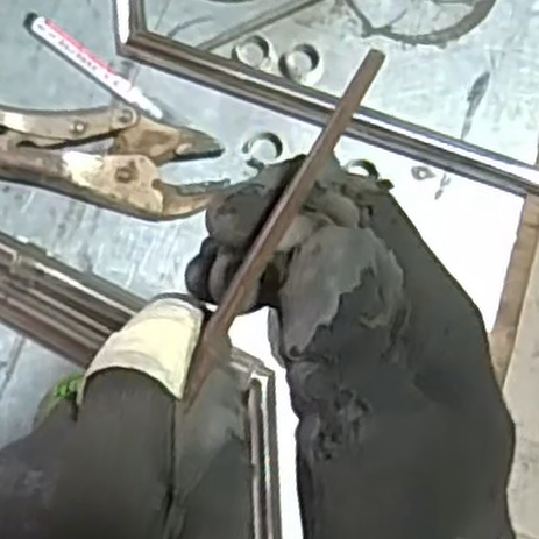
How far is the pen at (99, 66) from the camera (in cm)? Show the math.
Opposite edges: (26, 17), (164, 120)
Actual span parallel to the image plane ≈ 11.1 cm
Span in the image = √((164 − 26)² + (120 − 17)²) = 172 px
Focal length ≈ 930 px
Distance = focal length × actual span ÷ span in the image = 930 × 11.1 ÷ 172 = 60.0 cm
